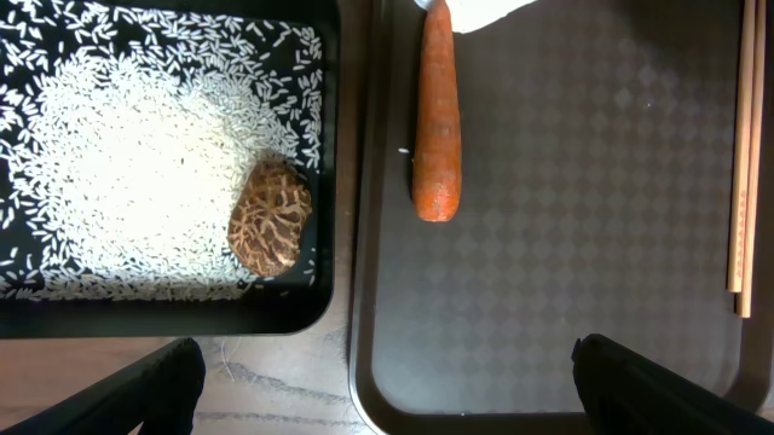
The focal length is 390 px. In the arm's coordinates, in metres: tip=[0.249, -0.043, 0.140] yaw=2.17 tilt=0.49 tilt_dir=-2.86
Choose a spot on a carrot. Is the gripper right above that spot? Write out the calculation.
Carrot: at (439, 144)
Going straight down, the gripper lands at: (348, 274)
Offset right in the image ≈ 0.050 m
Offset up in the image ≈ 0.076 m
Image right, in the arm's axes = (cos(yaw), sin(yaw)) = (cos(2.17), sin(2.17)) = (-0.564, 0.826)
Image up, in the arm's axes = (-sin(yaw), cos(yaw)) = (-0.826, -0.564)
Move = offset right × image right + offset up × image up = 0.050 × (-0.564, 0.826) + 0.076 × (-0.826, -0.564) = (-0.091, -0.002) m
New position = tip + move = (0.249, -0.043) + (-0.091, -0.002) = (0.158, -0.045) m
Distance to move = √((-0.091)² + (-0.002)²) = 0.091 m
Lined up (within 0.02 m)? 0.091 ≥ 0.02, so no
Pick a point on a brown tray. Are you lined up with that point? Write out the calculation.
Brown tray: at (578, 251)
Going straight down, the gripper lands at: (348, 274)
Offset right in the image ≈ 0.155 m
Offset up in the image ≈ 0.013 m
Image right, in the arm's axes = (cos(yaw), sin(yaw)) = (cos(2.17), sin(2.17)) = (-0.564, 0.826)
Image up, in the arm's axes = (-sin(yaw), cos(yaw)) = (-0.826, -0.564)
Move = offset right × image right + offset up × image up = 0.155 × (-0.564, 0.826) + 0.013 × (-0.826, -0.564) = (-0.098, 0.121) m
New position = tip + move = (0.249, -0.043) + (-0.098, 0.121) = (0.151, 0.078) m
Distance to move = √((-0.098)² + 0.121²) = 0.156 m
Lined up (within 0.02 m)? 0.156 ≥ 0.02, so no
